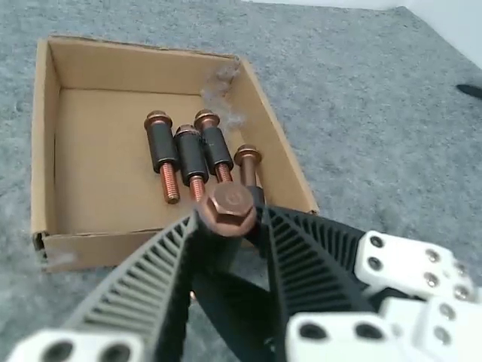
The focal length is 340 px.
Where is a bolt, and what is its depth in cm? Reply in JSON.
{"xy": [230, 209], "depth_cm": 10.8}
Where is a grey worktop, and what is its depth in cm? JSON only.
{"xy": [361, 90], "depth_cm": 41.3}
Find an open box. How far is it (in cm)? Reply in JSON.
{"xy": [45, 151], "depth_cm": 18.3}
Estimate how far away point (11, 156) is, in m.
0.212
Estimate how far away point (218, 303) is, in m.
0.118
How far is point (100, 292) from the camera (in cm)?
8.7
